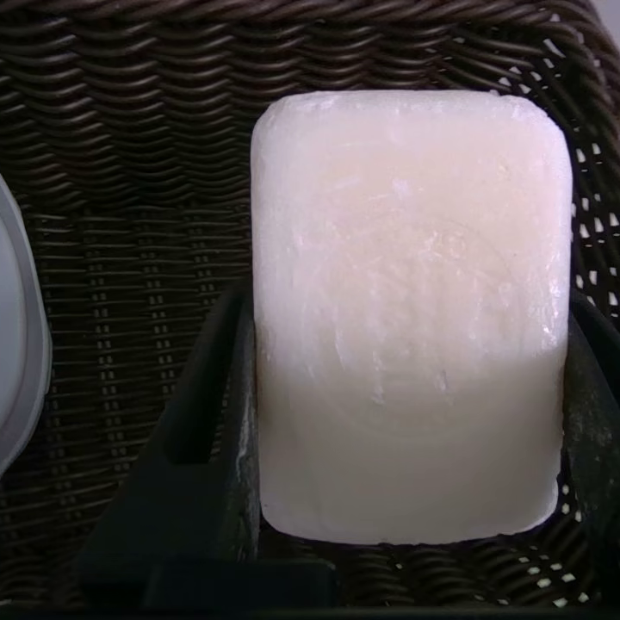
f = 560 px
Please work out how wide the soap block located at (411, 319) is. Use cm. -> 6.2 cm
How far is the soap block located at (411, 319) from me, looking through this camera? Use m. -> 0.106 m
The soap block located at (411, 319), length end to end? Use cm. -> 8.8 cm
